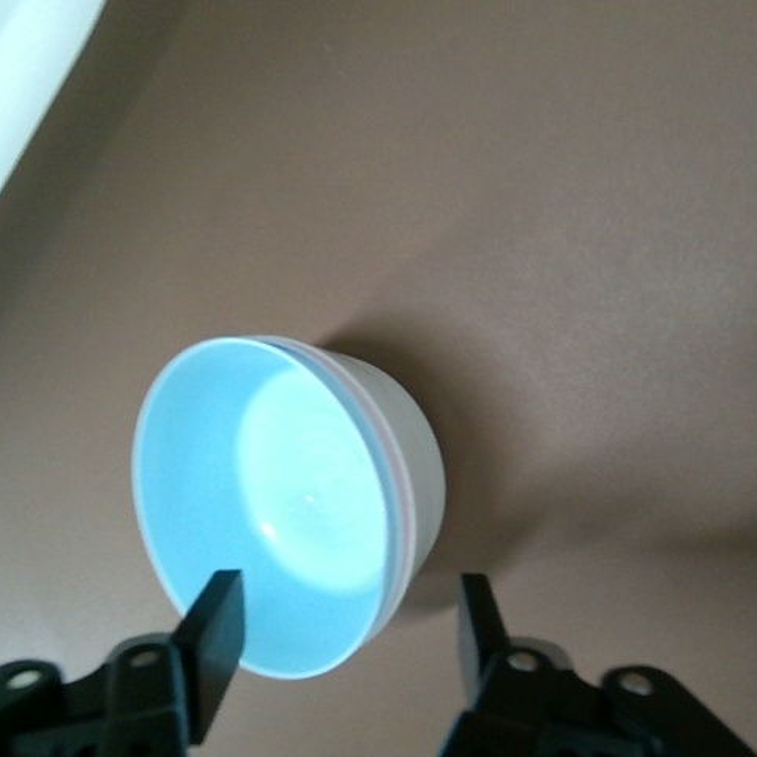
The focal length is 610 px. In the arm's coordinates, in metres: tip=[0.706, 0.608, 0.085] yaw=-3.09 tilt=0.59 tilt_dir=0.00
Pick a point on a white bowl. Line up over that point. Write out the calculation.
White bowl: pixel (415, 472)
Going straight down, the gripper lands at: (490, 515)
Error right in the image ≈ -0.013 m
Error up in the image ≈ 0.023 m
Image right, in the arm's axes = (cos(yaw), sin(yaw)) = (cos(-3.09), sin(-3.09)) = (-0.999, -0.052)
Image up, in the arm's axes = (-sin(yaw), cos(yaw)) = (0.052, -0.999)
Move = error right * image right + error up * image up = -0.013 * (-0.999, -0.052) + 0.023 * (0.052, -0.999) = (0.014, -0.022) m
Goal = tip + move = (0.706, 0.608) + (0.014, -0.022) = (0.720, 0.586) m
Length of the move = sqrt(0.014^2 + (-0.022)^2) = 0.026 m
Lined up before moving (within 0.02 m)? 0.026 >= 0.02, so no
